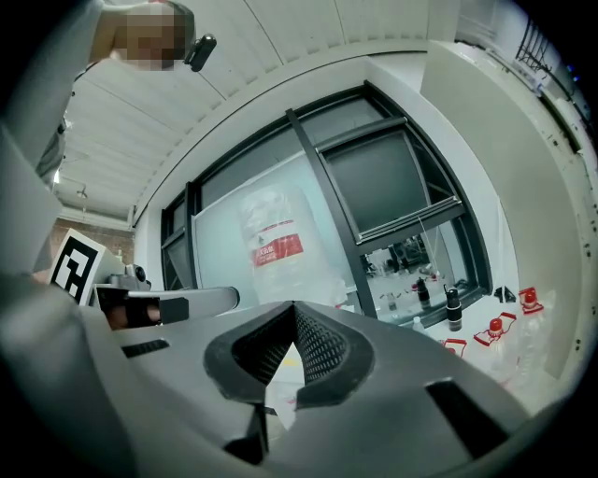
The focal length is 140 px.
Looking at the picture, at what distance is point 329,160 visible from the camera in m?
1.13

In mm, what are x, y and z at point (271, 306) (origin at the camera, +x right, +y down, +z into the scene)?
(-19, 53, 96)

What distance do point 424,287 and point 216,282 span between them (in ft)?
6.37

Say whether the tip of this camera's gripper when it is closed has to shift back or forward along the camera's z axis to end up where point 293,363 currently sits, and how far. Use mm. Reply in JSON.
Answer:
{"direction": "forward", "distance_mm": 170}

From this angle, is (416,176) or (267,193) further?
(416,176)

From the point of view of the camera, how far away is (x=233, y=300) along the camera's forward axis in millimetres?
113

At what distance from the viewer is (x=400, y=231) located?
78.0 centimetres

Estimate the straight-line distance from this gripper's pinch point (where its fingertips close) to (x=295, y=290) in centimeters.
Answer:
27.3

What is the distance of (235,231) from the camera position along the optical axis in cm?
131.4

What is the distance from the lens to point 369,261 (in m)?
1.04

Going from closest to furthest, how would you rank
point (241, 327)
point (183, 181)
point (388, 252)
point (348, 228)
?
1. point (241, 327)
2. point (348, 228)
3. point (388, 252)
4. point (183, 181)

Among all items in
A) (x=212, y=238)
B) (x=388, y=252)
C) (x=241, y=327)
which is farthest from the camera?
(x=212, y=238)

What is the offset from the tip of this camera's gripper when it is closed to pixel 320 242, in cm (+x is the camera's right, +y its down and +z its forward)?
(7.8, -3.0, 32.5)

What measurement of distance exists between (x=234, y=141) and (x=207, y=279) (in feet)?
5.37

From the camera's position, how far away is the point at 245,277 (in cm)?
120.8

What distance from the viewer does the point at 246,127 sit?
51.34 inches

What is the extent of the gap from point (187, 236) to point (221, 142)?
1.22 metres

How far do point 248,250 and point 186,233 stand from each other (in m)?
1.62

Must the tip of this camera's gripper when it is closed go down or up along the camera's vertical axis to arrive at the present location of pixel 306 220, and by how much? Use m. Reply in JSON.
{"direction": "up", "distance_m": 0.096}

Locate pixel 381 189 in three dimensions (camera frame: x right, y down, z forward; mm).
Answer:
(694, -376, 1027)

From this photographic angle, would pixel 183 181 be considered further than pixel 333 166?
Yes

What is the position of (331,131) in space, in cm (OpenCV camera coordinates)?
(35.4, -108.1, 125.2)

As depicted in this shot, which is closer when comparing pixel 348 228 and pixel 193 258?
pixel 348 228

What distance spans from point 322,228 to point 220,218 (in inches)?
43.31

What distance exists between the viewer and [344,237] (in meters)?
0.86

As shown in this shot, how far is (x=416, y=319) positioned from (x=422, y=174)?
1.13 metres

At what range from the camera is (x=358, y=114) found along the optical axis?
117.1 centimetres
